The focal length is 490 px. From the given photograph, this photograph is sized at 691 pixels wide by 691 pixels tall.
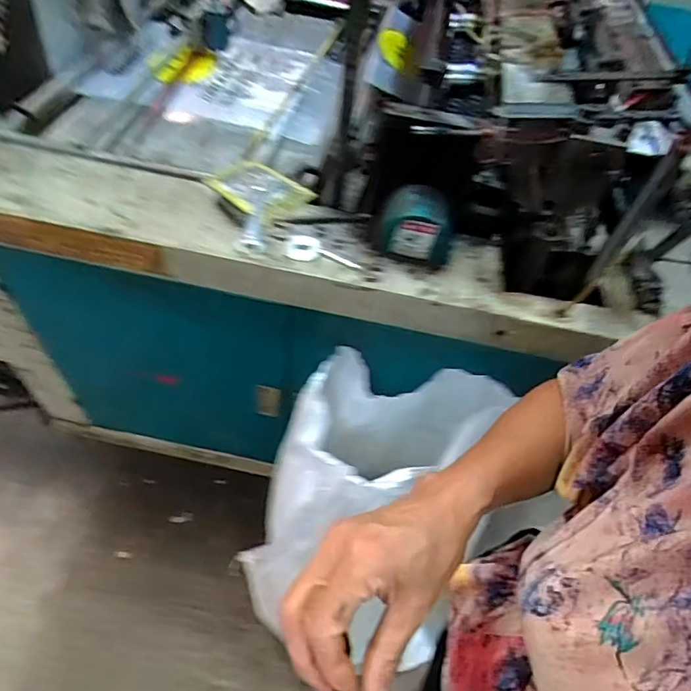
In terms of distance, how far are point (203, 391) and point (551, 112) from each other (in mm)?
804

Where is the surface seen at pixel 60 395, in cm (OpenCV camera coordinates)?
(-68.5, 12.1, 118.2)

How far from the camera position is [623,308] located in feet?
2.350

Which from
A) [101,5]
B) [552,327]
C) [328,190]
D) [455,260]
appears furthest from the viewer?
[101,5]

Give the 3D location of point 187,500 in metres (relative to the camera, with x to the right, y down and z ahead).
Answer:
(-0.452, 0.445, 1.409)

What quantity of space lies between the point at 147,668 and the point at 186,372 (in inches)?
28.84

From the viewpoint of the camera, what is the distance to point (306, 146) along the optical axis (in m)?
1.062

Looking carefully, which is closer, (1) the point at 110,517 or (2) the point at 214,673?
(2) the point at 214,673

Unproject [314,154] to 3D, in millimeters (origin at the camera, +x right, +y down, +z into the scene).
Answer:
(-66, -412, 1062)

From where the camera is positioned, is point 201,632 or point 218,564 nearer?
point 201,632

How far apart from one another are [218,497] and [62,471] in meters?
0.439

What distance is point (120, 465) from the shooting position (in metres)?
1.402

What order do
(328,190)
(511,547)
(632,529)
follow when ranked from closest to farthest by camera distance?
(632,529)
(511,547)
(328,190)

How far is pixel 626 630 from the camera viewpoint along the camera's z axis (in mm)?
244

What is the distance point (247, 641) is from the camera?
120.2 centimetres

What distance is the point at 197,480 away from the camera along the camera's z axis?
143.5cm

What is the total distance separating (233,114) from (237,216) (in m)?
0.427

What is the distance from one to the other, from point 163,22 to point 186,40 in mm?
105

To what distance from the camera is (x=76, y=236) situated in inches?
28.78

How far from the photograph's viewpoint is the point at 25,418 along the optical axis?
1.487m

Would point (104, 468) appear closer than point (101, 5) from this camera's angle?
No

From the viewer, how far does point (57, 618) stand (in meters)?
1.194

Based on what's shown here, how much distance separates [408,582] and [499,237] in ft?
2.076
